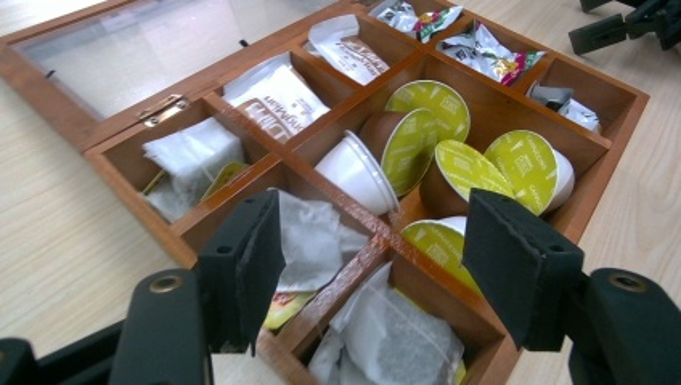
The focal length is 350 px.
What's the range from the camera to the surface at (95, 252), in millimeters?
roughly 186 millimeters

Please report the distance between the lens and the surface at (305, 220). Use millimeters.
roughly 152 millimeters

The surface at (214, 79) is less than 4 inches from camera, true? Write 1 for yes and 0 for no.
0

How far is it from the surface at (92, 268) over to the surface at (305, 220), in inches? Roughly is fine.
roughly 5 inches

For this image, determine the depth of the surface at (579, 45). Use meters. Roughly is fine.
roughly 0.32 meters

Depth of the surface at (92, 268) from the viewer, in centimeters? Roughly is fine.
roughly 18 centimeters

